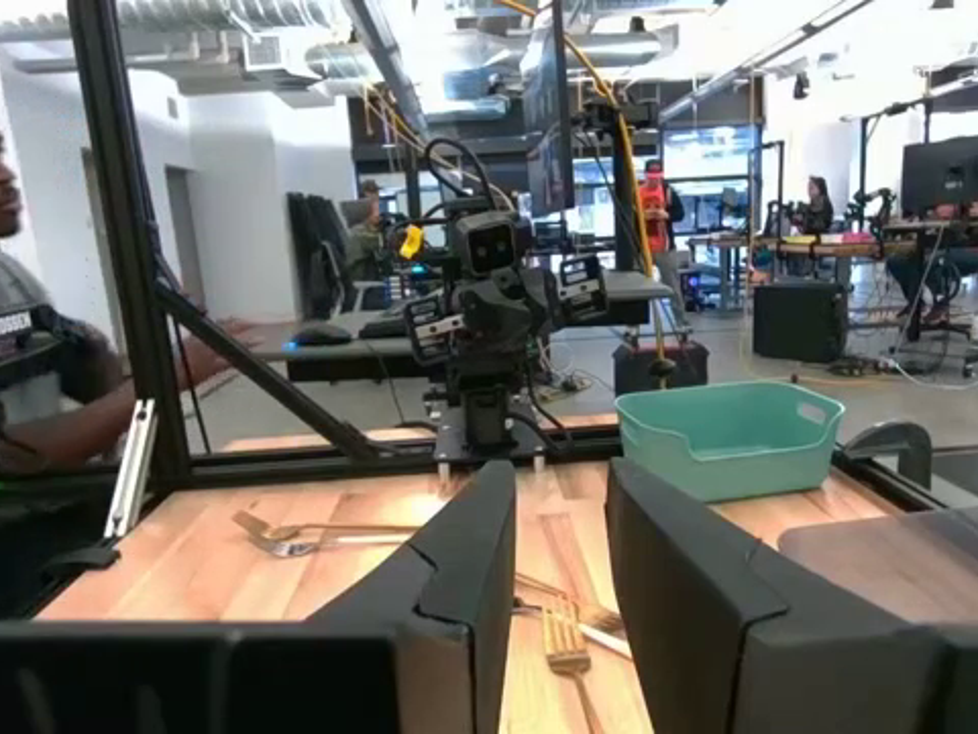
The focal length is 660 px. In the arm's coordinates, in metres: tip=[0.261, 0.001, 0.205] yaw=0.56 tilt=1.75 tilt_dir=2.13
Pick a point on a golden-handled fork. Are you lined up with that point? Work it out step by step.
Golden-handled fork: at (565, 643)
Going straight down, the gripper lands: below the image
Gap right in the image ≈ 0.019 m
Gap up in the image ≈ 0.289 m
Image right, in the arm's axes = (cos(yaw), sin(yaw)) = (cos(0.56), sin(0.56)) = (0.847, 0.531)
Image up, in the arm's axes = (-sin(yaw), cos(yaw)) = (-0.531, 0.847)
Move = gap right × image right + gap up × image up = 0.019 × (0.847, 0.531) + 0.289 × (-0.531, 0.847) = (-0.137, 0.255) m
Target = tip + move = (0.261, 0.001) + (-0.137, 0.255) = (0.124, 0.256) m
Distance to move = √((-0.137)² + 0.255²) = 0.289 m
Lined up (within 0.02 m)? 0.289 ≥ 0.02, so no
